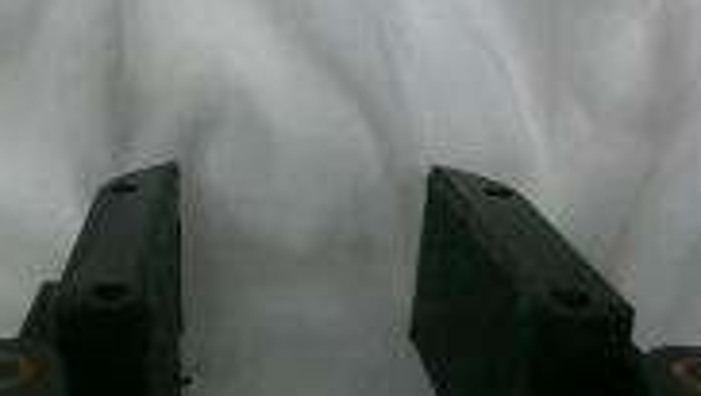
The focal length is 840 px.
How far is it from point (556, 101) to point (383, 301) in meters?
0.041

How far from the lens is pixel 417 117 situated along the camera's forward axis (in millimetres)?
128

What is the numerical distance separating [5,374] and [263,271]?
5.3 cm

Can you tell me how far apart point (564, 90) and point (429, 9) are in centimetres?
2.4

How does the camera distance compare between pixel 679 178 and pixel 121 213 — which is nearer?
pixel 121 213

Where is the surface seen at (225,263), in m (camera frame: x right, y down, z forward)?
(-0.018, 0.009, 0.117)

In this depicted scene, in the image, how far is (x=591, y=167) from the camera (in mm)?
125

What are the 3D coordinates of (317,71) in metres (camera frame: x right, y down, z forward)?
(-0.005, -0.019, 0.129)

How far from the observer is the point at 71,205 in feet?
0.385

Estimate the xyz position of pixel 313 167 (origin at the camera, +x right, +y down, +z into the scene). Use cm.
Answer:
(-0.6, -0.4, 12.2)

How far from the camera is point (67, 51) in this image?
128 mm

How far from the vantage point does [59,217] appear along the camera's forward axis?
0.381 ft

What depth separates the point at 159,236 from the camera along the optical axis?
3.37 inches

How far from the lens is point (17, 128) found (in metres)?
0.123

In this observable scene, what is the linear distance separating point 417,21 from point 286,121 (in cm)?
2.9

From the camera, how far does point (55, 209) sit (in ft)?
0.383

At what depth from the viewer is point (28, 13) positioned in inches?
5.09

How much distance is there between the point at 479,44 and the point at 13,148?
0.074m

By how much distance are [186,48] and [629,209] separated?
0.225 feet
